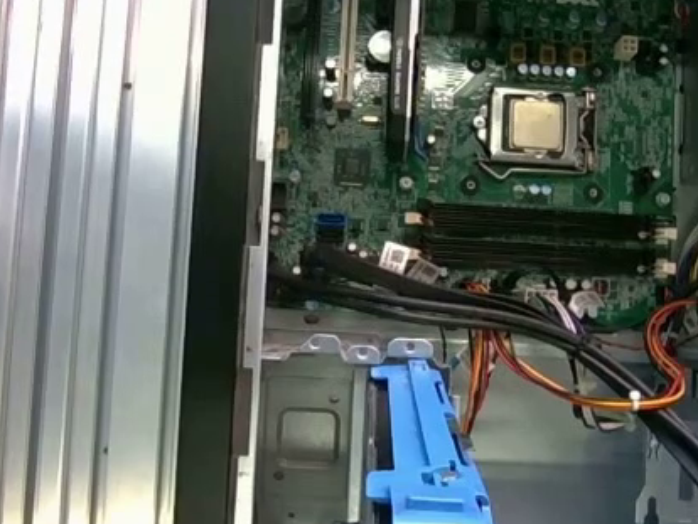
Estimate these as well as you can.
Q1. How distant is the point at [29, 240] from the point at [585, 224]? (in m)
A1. Approximately 0.340 m

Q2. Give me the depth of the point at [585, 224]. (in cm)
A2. Approximately 39.3 cm

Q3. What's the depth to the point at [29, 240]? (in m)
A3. Approximately 0.420 m

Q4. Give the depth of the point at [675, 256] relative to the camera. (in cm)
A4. Approximately 40.0 cm

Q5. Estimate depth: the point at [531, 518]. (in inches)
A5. Approximately 15.6 in

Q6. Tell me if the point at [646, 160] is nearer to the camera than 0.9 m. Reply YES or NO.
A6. YES

